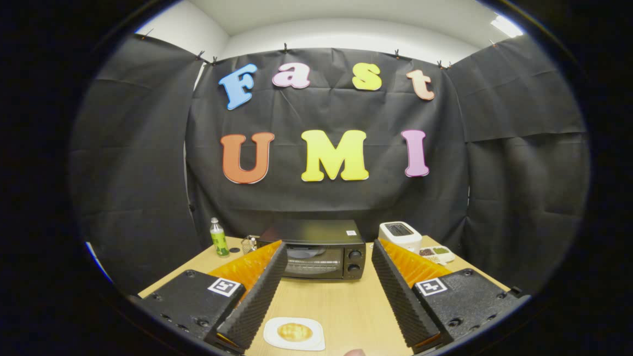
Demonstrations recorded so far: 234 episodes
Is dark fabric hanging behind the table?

Yes, it is

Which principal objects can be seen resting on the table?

A black oven, a bottle and a white appliance

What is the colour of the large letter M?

Yellow

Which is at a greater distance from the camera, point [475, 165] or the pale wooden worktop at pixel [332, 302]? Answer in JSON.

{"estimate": "point [475, 165]"}

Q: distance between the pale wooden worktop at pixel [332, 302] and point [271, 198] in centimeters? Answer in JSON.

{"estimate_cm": 63.0}

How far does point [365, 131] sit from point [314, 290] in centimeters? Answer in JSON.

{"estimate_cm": 88.5}

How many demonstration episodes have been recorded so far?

A total of 234 episodes have been recorded so far.

